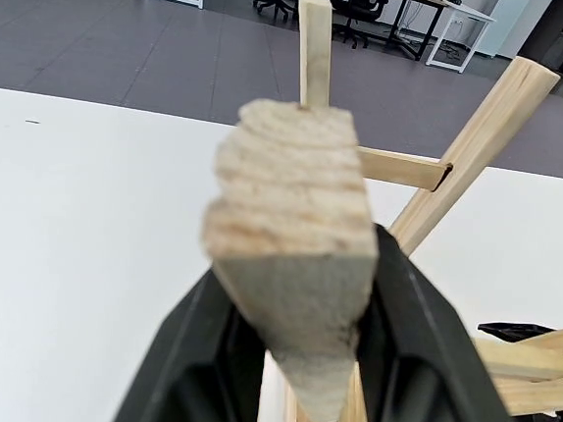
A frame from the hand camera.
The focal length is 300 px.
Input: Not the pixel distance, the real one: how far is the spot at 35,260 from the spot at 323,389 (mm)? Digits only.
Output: 295
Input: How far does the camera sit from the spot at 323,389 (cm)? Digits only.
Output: 9.5
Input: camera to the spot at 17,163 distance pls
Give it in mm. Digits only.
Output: 346
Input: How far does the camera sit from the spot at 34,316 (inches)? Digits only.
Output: 9.5
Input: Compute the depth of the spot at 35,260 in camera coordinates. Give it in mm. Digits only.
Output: 274
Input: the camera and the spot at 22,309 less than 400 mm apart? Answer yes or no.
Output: yes
